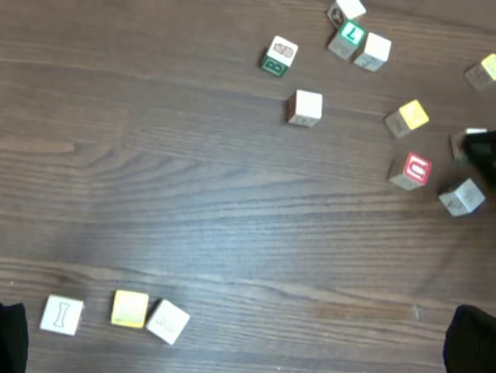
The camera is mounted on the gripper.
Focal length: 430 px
Considering only straight-line distance, is the acorn-marked cube @ [281, 53] more than 0.18 m from the gripper's fingertips?
Yes.
Horizontal centring check: should the yellow-faced cube @ [130, 301] move left or right, with the camera held still?
Right.
Would the gripper have to move left to line up with the plain pale cube @ [168, 321]?
Yes.
For reaching the plain pale cube @ [168, 321], does the acorn-marked cube @ [281, 53] go up or down in the picture?
Down.
